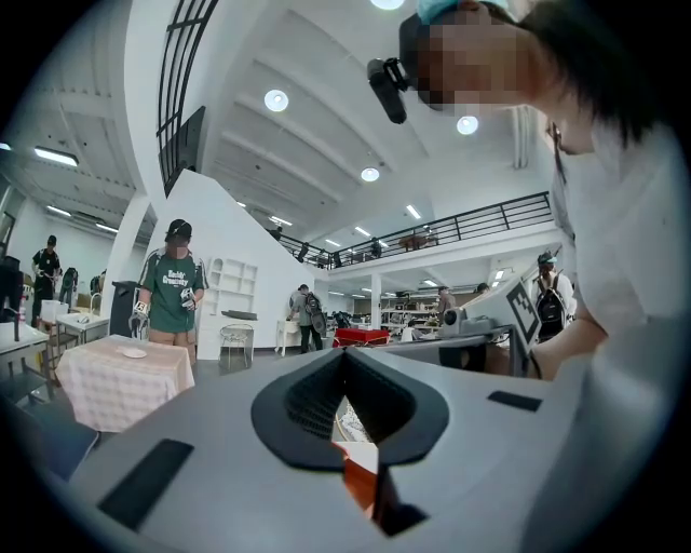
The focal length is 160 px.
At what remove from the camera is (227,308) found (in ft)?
8.49

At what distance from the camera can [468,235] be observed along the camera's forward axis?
11.726 feet

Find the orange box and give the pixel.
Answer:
[361, 481]

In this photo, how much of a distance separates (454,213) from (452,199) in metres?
0.43

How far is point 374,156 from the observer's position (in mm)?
4354

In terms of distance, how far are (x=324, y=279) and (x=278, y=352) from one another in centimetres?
330.1

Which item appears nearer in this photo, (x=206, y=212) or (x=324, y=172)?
(x=206, y=212)

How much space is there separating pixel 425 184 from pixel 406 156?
3.467 feet

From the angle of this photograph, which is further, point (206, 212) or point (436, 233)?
point (436, 233)

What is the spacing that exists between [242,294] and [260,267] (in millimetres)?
690

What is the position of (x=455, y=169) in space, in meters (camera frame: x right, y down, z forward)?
(3.266, -3.010, 3.754)

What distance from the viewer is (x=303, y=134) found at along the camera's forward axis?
3666mm

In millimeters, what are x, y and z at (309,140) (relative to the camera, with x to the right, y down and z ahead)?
(-968, -3698, 3830)

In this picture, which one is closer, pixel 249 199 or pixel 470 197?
pixel 470 197

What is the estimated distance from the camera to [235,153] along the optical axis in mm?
3781

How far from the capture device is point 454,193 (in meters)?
3.83

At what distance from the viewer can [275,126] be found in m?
3.36

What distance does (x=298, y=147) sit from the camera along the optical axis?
13.310ft
